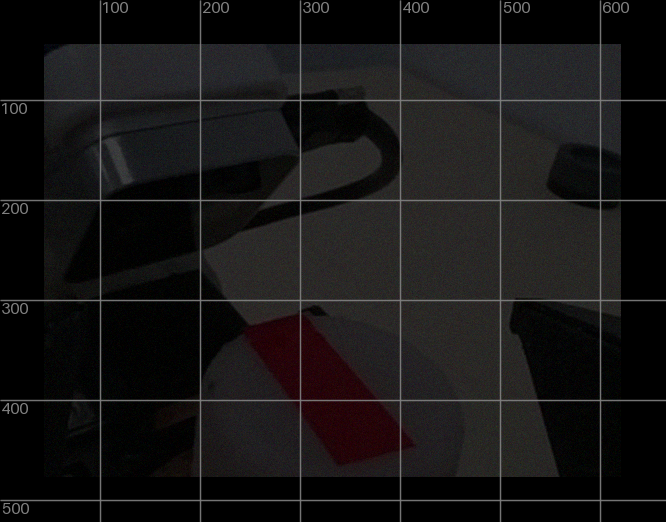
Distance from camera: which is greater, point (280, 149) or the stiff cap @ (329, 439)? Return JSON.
{"result": "point (280, 149)"}
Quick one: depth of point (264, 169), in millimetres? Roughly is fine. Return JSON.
{"result_mm": 123}
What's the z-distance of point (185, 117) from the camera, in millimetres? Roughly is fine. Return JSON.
{"result_mm": 114}
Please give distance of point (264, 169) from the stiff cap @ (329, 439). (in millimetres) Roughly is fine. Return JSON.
{"result_mm": 50}
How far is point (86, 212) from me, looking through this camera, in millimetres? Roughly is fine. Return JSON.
{"result_mm": 108}
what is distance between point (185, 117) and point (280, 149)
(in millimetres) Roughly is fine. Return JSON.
{"result_mm": 17}
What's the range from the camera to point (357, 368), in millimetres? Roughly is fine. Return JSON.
{"result_mm": 108}
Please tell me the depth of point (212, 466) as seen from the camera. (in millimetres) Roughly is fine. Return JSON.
{"result_mm": 97}
